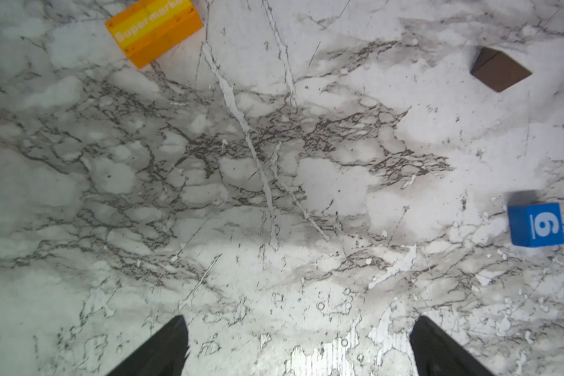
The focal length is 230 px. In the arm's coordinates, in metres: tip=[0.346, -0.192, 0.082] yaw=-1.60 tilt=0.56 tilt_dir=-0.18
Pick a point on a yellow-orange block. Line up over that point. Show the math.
Yellow-orange block: pixel (148, 29)
Going straight down, the gripper lands at: (287, 280)
Gap right in the image ≈ -0.098 m
Gap up in the image ≈ 0.166 m
Image right, in the arm's axes = (cos(yaw), sin(yaw)) = (cos(-1.60), sin(-1.60)) = (-0.029, -1.000)
Image up, in the arm's axes = (-sin(yaw), cos(yaw)) = (1.000, -0.029)
Move = gap right × image right + gap up × image up = -0.098 × (-0.029, -1.000) + 0.166 × (1.000, -0.029) = (0.169, 0.093) m
New position = tip + move = (0.346, -0.192) + (0.169, 0.093) = (0.515, -0.099) m
Distance to move = √(0.169² + 0.093²) = 0.193 m
Lined up already (within 0.02 m)? 0.193 ≥ 0.02, so no
